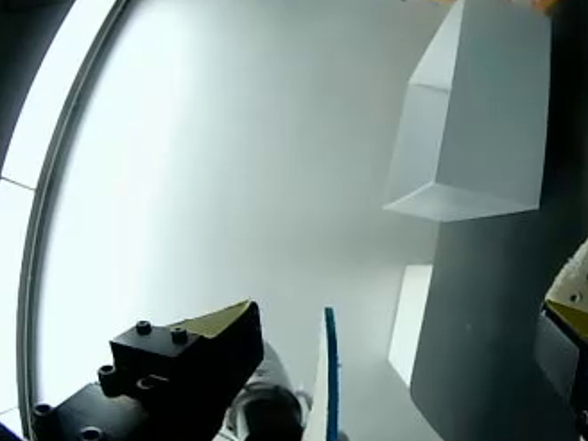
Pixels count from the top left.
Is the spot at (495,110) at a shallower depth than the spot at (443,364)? Yep
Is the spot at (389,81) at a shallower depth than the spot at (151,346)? Nope
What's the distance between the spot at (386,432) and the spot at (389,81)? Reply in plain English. Straight line: 1.70 m.
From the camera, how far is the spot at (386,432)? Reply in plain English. Depth: 1.55 m.
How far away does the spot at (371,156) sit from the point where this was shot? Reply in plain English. Approximately 1.68 m.
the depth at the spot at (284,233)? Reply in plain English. The depth is 1.68 m.
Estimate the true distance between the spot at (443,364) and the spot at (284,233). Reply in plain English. Straight line: 1.14 m.
